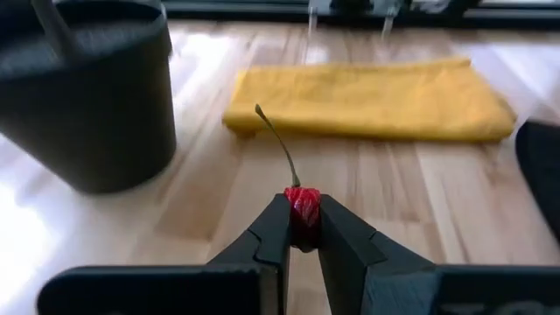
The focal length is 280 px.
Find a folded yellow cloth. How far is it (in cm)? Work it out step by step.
Pixel: (367, 99)
Edges: (232, 94), (504, 101)
Size in pixels = √((504 - 232)² + (101 - 94)²) = 272 px
Physical size ≈ 23.5 cm
Distance = focal length × physical size / size in pixels = 280 × 23.5 / 272 = 24.2 cm
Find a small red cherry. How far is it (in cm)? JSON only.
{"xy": [304, 203], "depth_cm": 9.9}
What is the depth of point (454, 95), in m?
0.249
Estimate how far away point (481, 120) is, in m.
0.221
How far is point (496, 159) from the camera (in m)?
0.210
